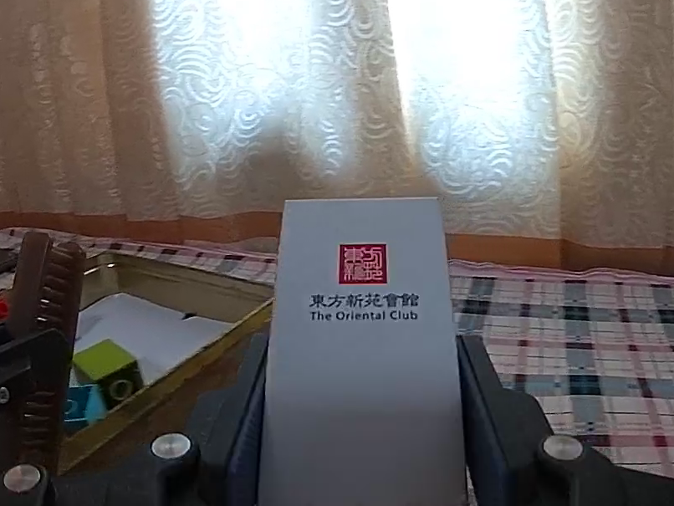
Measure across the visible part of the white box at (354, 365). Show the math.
Actual size ≈ 4.0 cm
Opposite edges: (267, 367), (457, 364)
Size in pixels = √((457 - 267)² + (367 - 364)²) = 190 px
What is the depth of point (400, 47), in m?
0.455
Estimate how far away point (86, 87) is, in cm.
55.5
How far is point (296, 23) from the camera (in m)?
0.476
